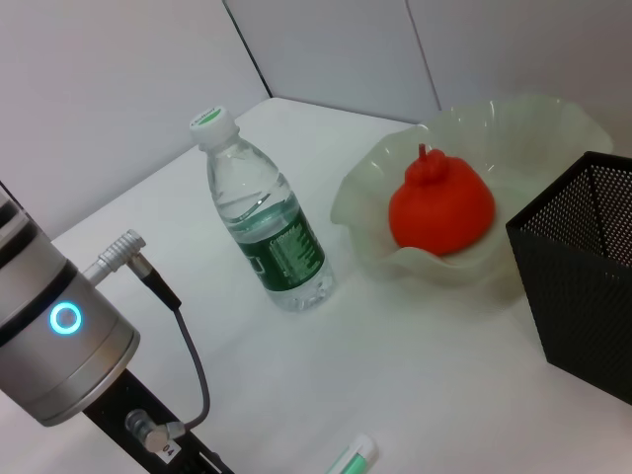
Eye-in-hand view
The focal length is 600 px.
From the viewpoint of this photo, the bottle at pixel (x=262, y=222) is 17.6 inches away.
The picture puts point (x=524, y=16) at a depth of 18.7 inches.
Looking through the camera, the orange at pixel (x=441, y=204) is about 18.0 inches away.
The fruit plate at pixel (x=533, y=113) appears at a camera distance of 19.7 inches.
